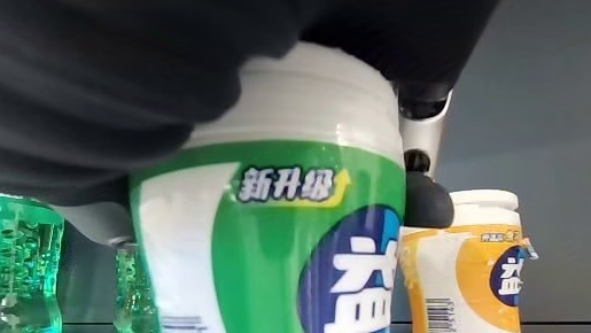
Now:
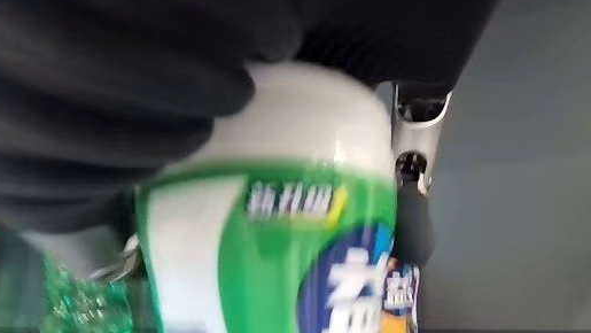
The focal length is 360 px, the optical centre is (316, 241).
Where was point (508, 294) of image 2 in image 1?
out of view
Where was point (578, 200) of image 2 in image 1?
out of view
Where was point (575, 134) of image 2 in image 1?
out of view
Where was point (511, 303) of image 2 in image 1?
out of view
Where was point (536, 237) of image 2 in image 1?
out of view
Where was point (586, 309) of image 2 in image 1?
out of view
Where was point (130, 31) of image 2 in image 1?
on the gripper
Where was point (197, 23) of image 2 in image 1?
on the gripper
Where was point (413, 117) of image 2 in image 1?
on the gripper
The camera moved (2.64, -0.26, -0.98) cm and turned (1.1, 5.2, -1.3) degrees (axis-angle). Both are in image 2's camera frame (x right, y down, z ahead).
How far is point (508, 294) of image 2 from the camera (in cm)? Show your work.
Match in image 1: out of view, so can't triangulate
Estimated depth ≈ 27.7 cm
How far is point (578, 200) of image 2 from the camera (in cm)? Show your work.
Match in image 1: out of view, so can't triangulate
Estimated depth ≈ 26.9 cm
